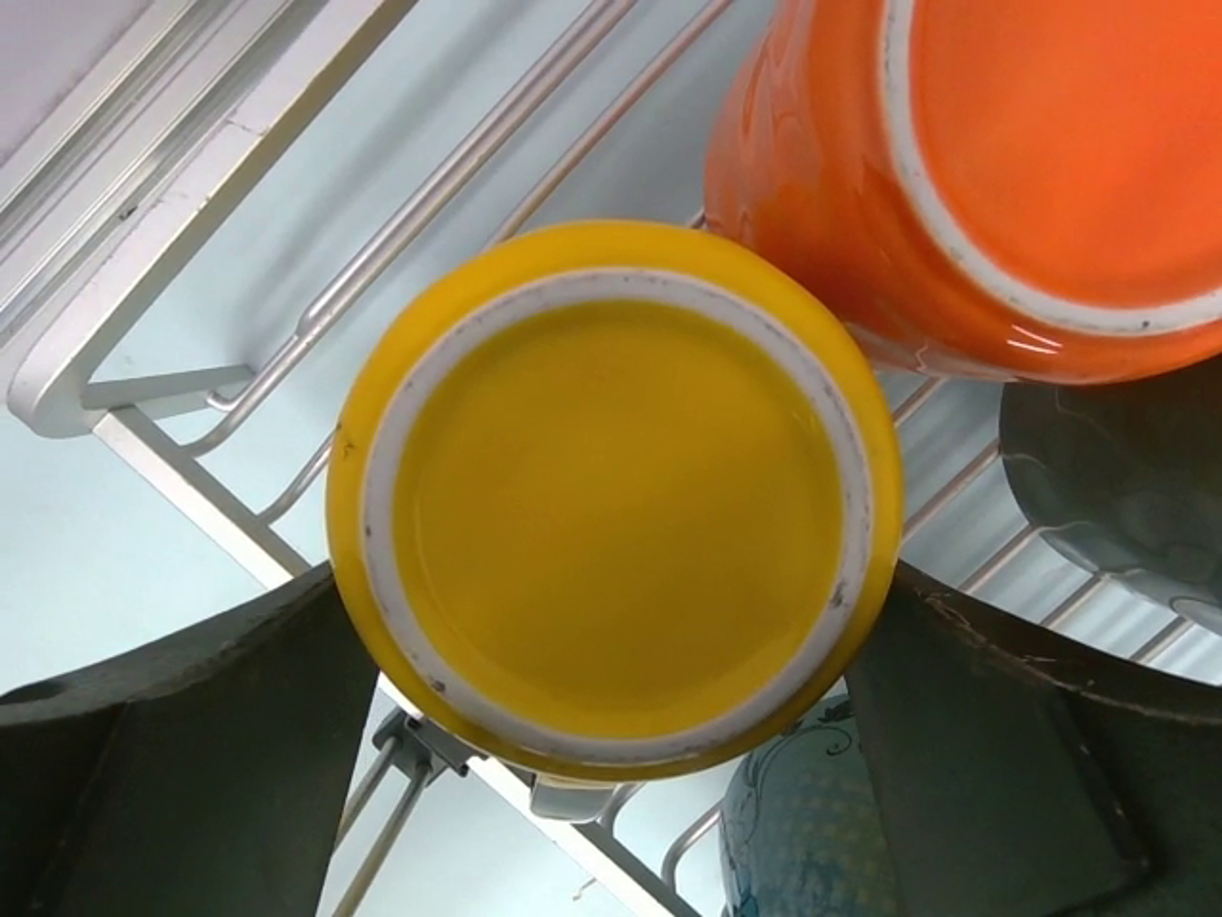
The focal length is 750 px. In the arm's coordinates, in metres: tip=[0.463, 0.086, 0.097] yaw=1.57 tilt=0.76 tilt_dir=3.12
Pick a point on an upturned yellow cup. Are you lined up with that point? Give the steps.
Upturned yellow cup: at (611, 516)
Going straight down, the gripper lands at: (608, 552)
Gap right in the image ≈ 0.000 m
Gap up in the image ≈ 0.016 m
Image right, in the arm's axes = (cos(yaw), sin(yaw)) = (cos(1.57), sin(1.57)) = (0.001, 1.000)
Image up, in the arm's axes = (-sin(yaw), cos(yaw)) = (-1.000, 0.001)
Move = gap right × image right + gap up × image up = 0.000 × (0.001, 1.000) + 0.016 × (-1.000, 0.001) = (-0.016, 0.000) m
Target = tip + move = (0.463, 0.086) + (-0.016, 0.000) = (0.447, 0.086) m
Length of the move = √((-0.016)² + 0.000²) = 0.016 m
Lined up (within 0.02 m)? 0.016 < 0.02, so yes
